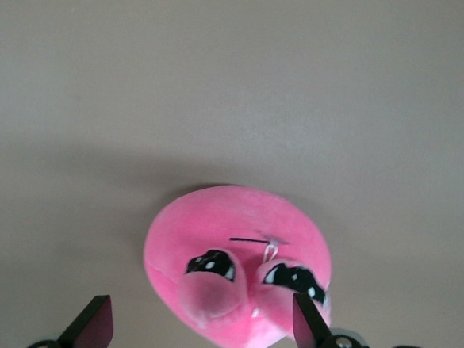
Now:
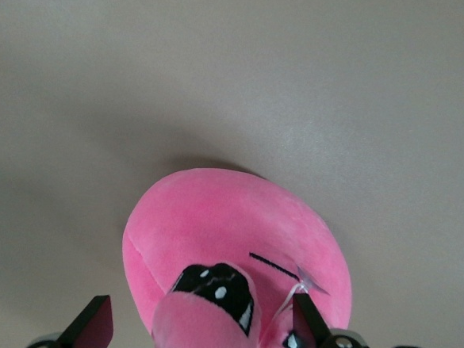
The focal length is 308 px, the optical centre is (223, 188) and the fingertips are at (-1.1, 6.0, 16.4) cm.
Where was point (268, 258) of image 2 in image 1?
[243, 236]
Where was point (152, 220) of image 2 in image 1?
[159, 245]
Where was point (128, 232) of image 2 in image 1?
[147, 260]
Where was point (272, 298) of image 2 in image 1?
[252, 261]
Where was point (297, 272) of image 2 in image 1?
[266, 238]
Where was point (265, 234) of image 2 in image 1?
[235, 222]
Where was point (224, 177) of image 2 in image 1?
[197, 196]
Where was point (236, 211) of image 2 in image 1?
[211, 215]
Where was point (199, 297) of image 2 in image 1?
[197, 272]
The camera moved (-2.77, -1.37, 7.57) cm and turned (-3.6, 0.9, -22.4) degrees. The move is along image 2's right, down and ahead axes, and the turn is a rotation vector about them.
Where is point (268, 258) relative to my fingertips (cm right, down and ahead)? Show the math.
Same point in image 1: (243, 236)
Lens distortion: small
Without the rotation = (243, 236) rotated by (3.6, -0.9, 22.4) degrees = (222, 220)
Shift in x = 222 − 268 = -46 px
Pixels from centre = 222 − 223 = -1 px
Depth = (focal length × move right − pixels from centre × move ahead) / shift = (308 × (-2.77) − (-1) × 7.57) / (-46) = (-853.16 − (-7.57)) / (-46) = -845.59 / (-46) = 18.4 cm
Right of the camera = (x − centre x) × depth / focal length = (268 − 223) × 18.4 / 308 = 2.7 cm
Down from the camera = (y − centre y) × depth / focal length = (258 − 188) × 18.4 / 308 = 4.2 cm
From the fingertips = (right, down, depth) − fingertips = (2.7, 4.2, 18.4) − (-1.1, 6.0, 16.4) = (3.8, -1.8, 2.0) cm
If I closed now, would that point be between the fingertips? no
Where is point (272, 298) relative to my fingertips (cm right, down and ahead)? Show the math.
Same point in image 1: (252, 261)
Lens distortion: small
Without the rotation = (252, 261) rotated by (3.6, -0.9, 22.4) degrees = (221, 246)
Shift in y = 246 − 298 = -52 px
Pixels from centre = 246 − 188 = 58 px
Depth = (focal length × move down − pixels from centre × move ahead) / shift = (308 × (-1.37) − 58 × 7.57) / (-52) = (-421.96 − 439.06) / (-52) = -861.02 / (-52) = 16.6 cm
Right of the camera = (x − centre x) × depth / focal length = (272 − 223) × 16.6 / 308 = 2.6 cm
Down from the camera = (y − centre y) × depth / focal length = (298 − 188) × 16.6 / 308 = 5.9 cm
From the fingertips = (right, down, depth) − fingertips = (2.6, 5.9, 16.6) − (-1.1, 6.0, 16.4) = (3.7, -0.1, 0.2) cm
If I closed now, would that point be between the fingertips? maybe
